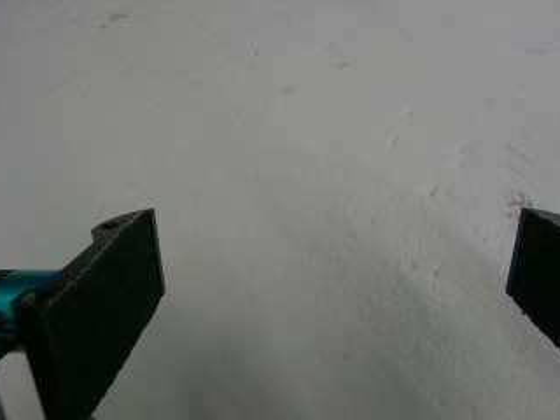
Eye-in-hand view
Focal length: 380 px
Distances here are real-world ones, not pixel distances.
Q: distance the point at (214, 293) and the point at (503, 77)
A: 0.161 m.
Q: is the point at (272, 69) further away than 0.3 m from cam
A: No.
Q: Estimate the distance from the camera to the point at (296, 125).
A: 0.162 m.
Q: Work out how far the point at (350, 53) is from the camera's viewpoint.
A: 0.186 m.
